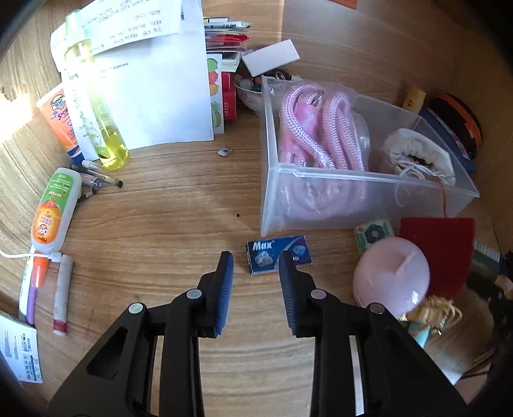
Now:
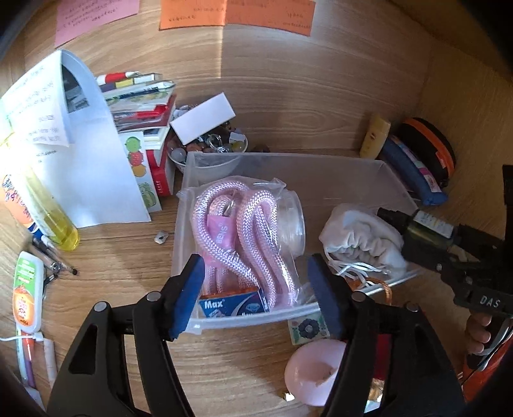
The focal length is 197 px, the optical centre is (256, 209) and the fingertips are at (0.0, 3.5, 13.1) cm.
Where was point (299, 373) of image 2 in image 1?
[374, 266]
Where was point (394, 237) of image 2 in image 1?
[443, 153]
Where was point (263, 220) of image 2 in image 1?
[342, 116]
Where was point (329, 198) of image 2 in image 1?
[379, 137]
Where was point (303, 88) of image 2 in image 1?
[351, 52]
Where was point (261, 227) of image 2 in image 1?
[341, 122]
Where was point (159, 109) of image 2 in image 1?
[240, 37]
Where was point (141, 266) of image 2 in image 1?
[201, 174]
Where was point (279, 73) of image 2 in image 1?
[331, 37]
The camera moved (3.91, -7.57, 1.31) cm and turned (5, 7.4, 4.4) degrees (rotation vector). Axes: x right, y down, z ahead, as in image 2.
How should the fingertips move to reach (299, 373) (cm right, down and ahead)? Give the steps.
Match in image 1: (374, 266)
Lens distortion: too large to triangulate
Depth ≈ 10.3 cm
Right of the camera ≈ 3.1 cm
Down from the camera ≈ 11.8 cm
Offset = (right, down, depth) − fingertips = (3.1, 11.8, 10.3) − (0.0, 3.5, 13.1) = (3.1, 8.3, -2.8) cm
Would the fingertips close on that exact spot? no
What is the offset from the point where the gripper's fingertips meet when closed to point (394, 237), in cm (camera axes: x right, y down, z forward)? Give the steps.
Match in image 1: (443, 153)
Lens distortion: too large to triangulate
Depth ≈ 13.7 cm
Right of the camera ≈ 11.9 cm
Down from the camera ≈ 2.4 cm
Offset = (right, down, depth) − fingertips = (11.9, 2.4, 13.7) − (0.0, 3.5, 13.1) = (11.9, -1.1, 0.6) cm
Would the fingertips close on that exact spot? no
